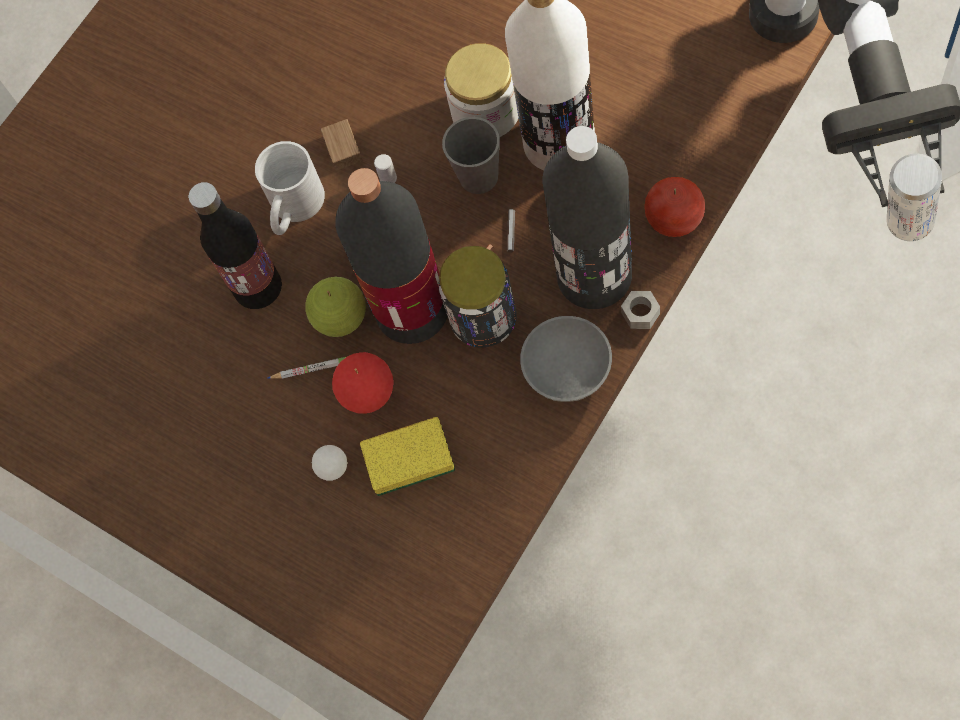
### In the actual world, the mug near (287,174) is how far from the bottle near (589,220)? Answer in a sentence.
The distance is about 0.47 m.

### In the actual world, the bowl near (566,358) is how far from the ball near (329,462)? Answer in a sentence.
The distance is about 0.29 m.

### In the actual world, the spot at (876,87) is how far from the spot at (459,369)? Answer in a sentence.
The distance is about 0.56 m.

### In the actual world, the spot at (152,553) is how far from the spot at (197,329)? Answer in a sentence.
The distance is about 0.27 m.

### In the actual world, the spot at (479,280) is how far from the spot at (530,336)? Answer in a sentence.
The distance is about 0.10 m.

